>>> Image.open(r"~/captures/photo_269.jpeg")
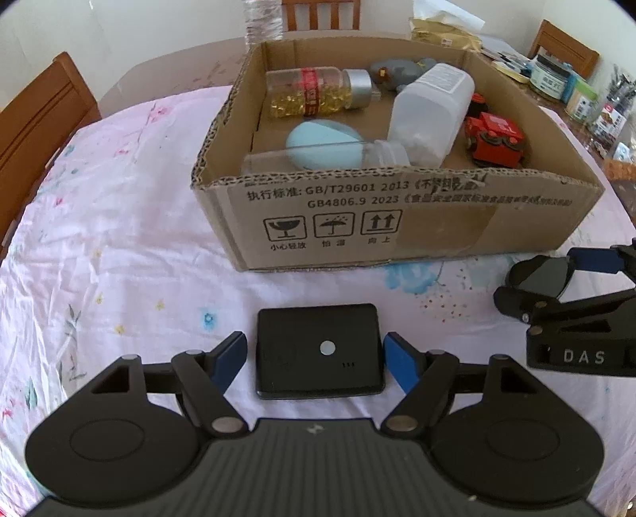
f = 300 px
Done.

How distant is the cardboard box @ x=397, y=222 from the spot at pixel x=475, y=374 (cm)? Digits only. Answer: 8.5
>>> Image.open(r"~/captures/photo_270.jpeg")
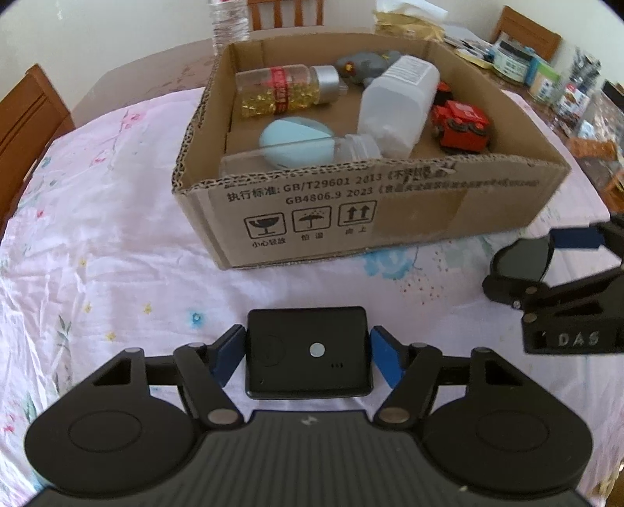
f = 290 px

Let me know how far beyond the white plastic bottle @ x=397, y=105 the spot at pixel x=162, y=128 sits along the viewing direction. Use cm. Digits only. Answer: 10.3
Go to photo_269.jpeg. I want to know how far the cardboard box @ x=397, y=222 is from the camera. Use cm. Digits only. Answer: 14.5
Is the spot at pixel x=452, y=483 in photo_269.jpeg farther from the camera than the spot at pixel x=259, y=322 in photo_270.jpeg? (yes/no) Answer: no
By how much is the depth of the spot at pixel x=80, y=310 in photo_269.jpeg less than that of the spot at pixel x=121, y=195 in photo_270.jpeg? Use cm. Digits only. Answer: 5.0
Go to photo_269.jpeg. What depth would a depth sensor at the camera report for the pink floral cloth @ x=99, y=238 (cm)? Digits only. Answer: 19.7
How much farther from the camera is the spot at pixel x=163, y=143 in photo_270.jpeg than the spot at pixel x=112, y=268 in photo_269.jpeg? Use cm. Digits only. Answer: 6.9
